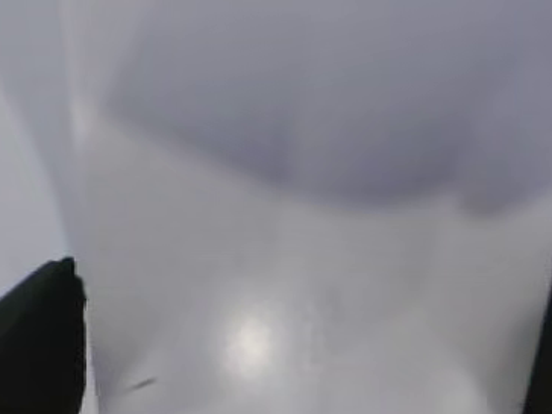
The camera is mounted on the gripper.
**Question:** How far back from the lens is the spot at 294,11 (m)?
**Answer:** 0.081 metres.

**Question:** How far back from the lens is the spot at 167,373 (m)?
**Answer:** 0.104 metres.

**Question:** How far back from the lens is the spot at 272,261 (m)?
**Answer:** 0.096 metres.

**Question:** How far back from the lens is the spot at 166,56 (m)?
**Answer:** 0.083 metres.

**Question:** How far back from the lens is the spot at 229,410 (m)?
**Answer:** 0.108 metres.

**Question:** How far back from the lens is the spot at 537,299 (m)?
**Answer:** 0.100 metres.

